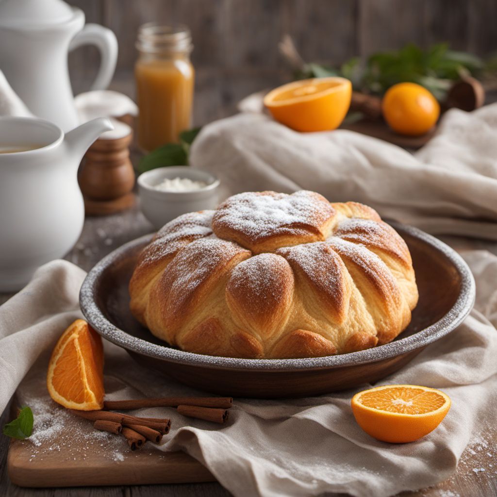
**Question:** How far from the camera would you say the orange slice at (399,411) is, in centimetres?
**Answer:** About 76.0 centimetres.

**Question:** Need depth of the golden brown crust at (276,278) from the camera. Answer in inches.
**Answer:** About 31.7 inches.

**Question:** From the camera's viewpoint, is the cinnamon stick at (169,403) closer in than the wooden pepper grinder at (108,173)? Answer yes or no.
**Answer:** Yes.

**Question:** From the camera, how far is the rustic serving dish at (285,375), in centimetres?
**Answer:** About 77.3 centimetres.

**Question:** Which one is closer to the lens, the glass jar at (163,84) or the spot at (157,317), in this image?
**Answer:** The spot at (157,317).

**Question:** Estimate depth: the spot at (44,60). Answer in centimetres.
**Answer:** About 114.1 centimetres.

